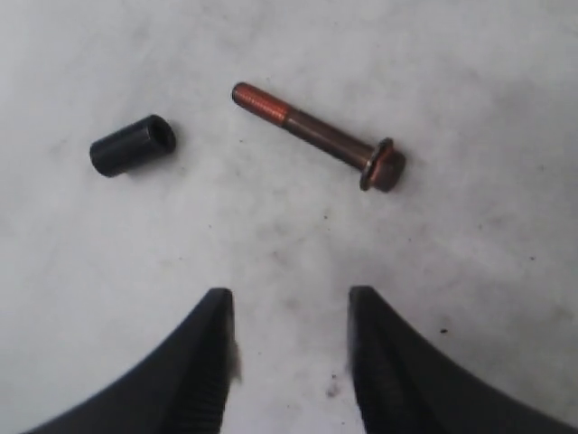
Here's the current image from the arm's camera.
Q1. Between point (x=495, y=116) and point (x=59, y=257), which is further from where the shot was taken?
A1. point (x=59, y=257)

Q2. Range to point (x=191, y=58) (mm)?
A2. 194 millimetres

Q3. Compute the depth of point (x=419, y=322) in camera coordinates. (Unit: mm)
A3. 169 millimetres

Q4. What's the range from the camera to point (x=265, y=36) (mm)?
A4. 181 millimetres

